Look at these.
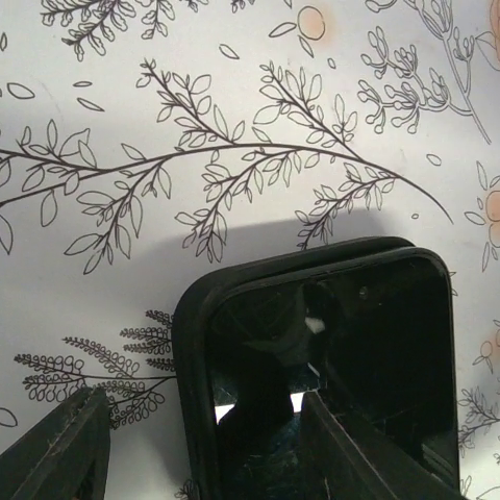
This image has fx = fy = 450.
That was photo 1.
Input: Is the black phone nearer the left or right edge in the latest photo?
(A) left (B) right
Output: (B) right
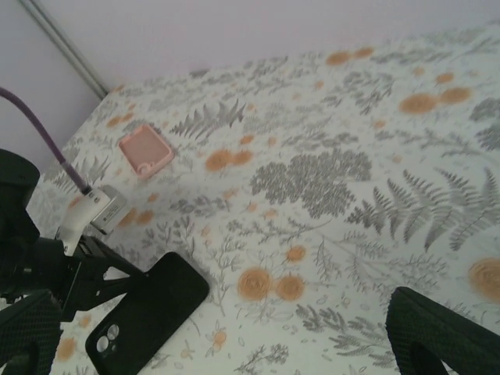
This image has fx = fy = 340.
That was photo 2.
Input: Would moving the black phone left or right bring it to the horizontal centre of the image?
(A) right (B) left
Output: (A) right
